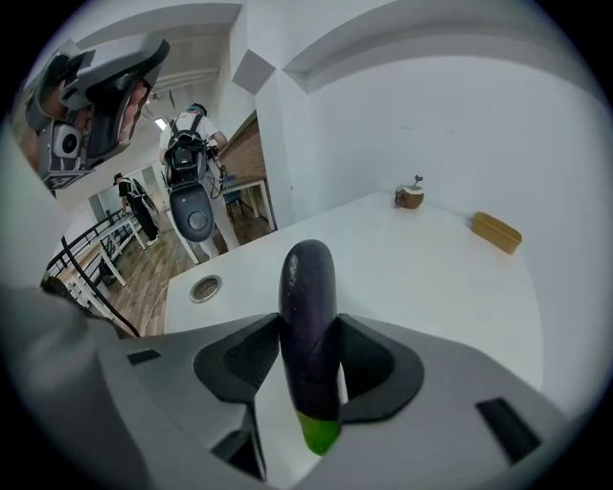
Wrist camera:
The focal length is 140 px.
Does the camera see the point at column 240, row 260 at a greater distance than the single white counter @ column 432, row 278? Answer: Yes.
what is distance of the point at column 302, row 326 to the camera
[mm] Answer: 91 millimeters.
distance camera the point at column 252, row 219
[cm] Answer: 275.6 centimeters.
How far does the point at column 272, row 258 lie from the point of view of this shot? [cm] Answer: 29.7 centimeters.
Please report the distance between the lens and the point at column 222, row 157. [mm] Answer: 3912 millimeters.
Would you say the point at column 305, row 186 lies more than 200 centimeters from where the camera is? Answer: No.
